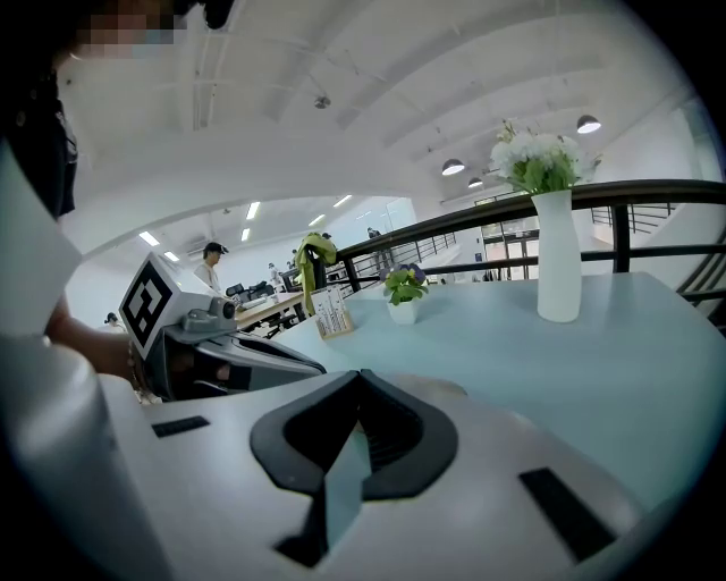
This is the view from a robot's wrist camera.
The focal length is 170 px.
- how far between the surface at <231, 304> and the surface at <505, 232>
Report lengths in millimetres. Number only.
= 6867
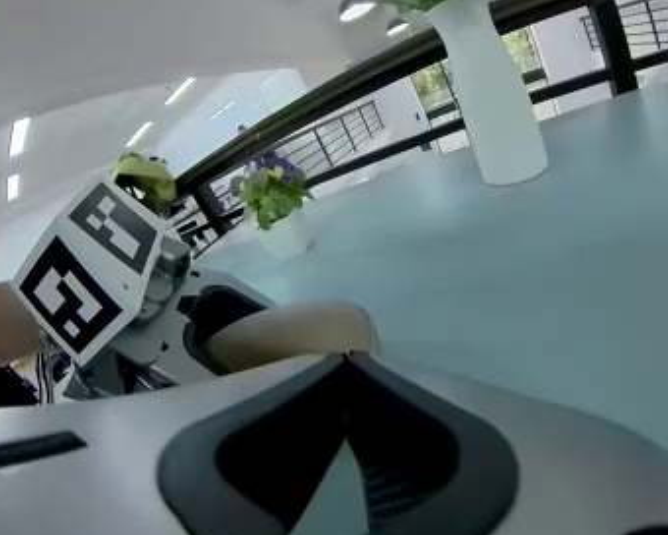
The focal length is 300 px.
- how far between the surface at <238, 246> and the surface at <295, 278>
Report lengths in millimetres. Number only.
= 349
